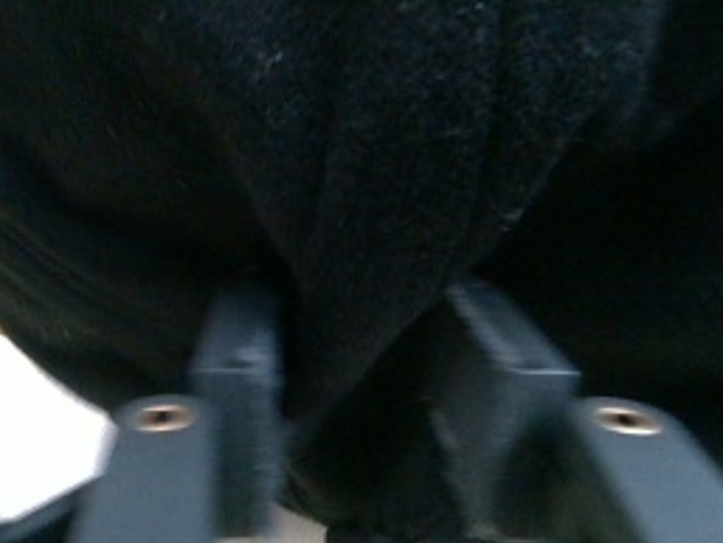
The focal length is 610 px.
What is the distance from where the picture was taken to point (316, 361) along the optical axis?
0.090m

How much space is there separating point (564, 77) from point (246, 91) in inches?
1.69

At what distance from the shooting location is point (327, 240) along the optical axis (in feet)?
0.307

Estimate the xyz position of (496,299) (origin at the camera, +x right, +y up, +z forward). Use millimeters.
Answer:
(20, -4, 94)

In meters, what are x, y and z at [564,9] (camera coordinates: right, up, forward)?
(0.026, 0.034, 0.081)

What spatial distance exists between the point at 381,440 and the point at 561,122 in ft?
0.239

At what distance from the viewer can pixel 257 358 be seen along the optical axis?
0.247 ft

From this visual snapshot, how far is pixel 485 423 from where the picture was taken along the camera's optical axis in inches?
3.15

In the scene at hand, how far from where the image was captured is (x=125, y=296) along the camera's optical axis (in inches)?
4.65

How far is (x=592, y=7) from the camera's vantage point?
0.082 meters

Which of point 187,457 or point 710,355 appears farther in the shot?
point 710,355

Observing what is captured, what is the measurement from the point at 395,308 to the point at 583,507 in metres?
0.035

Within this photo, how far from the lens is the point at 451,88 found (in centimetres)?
8.1

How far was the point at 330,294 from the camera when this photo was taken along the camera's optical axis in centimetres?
8.8

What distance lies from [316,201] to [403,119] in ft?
0.062

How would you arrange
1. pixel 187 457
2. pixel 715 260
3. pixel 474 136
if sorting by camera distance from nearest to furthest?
pixel 187 457 < pixel 474 136 < pixel 715 260

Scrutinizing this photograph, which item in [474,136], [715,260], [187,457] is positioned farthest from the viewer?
[715,260]

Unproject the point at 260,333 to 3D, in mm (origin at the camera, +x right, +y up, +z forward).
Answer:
(-14, -8, 82)

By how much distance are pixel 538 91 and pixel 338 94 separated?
0.027m

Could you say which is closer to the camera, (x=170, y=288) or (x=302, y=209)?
(x=302, y=209)

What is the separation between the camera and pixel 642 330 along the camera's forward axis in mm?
117

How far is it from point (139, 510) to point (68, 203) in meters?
0.076

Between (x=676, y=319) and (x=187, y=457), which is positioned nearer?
(x=187, y=457)
